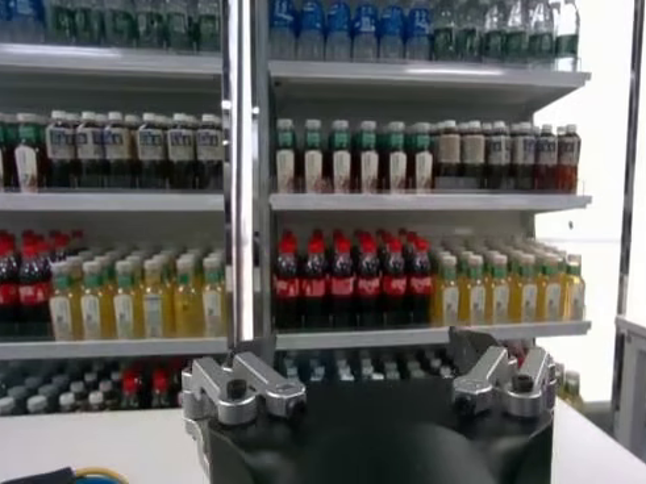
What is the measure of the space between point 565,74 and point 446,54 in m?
0.341

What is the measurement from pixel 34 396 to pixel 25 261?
14.66 inches

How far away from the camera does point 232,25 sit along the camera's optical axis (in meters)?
0.996

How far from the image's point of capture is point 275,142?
116.7 cm

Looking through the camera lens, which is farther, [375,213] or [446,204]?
[375,213]

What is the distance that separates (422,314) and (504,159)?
482 mm

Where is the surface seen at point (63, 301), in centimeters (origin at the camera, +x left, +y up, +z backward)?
(63.4, -14.7, -111.4)

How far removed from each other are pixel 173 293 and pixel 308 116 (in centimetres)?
68.3

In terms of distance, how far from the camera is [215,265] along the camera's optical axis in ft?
3.740

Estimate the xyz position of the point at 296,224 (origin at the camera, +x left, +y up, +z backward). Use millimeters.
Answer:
(83, 58, -1440)

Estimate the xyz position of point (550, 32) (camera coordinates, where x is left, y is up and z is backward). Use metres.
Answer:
(-0.638, 0.588, -1.177)

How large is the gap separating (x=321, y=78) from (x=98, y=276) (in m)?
0.758

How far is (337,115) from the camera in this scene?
4.632 ft

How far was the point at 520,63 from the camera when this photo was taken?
121.0 cm

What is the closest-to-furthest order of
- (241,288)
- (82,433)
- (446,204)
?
(82,433)
(241,288)
(446,204)

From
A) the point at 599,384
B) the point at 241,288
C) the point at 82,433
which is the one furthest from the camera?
the point at 599,384

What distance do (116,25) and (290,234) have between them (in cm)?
68.0

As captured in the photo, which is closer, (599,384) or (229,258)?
(229,258)

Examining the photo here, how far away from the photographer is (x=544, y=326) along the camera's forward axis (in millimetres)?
1149

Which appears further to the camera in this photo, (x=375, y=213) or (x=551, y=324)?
(x=375, y=213)

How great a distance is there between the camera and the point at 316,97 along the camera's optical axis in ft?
4.435

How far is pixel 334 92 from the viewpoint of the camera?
1.284 metres

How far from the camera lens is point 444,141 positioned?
3.806 feet
